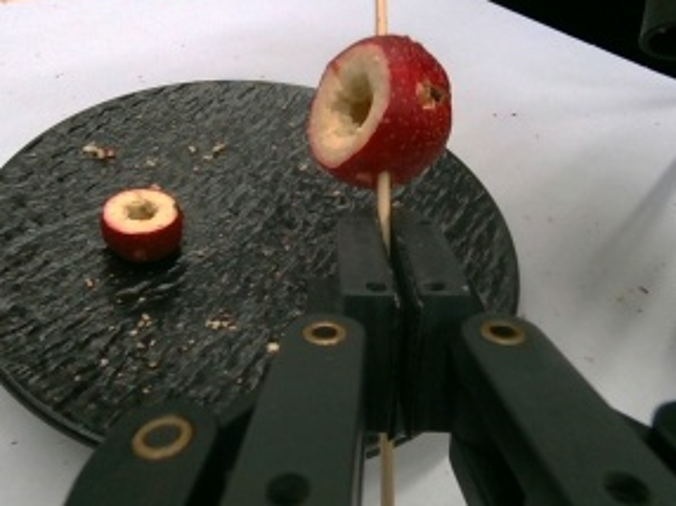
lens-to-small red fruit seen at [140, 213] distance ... 8 inches
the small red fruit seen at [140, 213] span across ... 1 inch
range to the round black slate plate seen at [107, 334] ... 6 inches
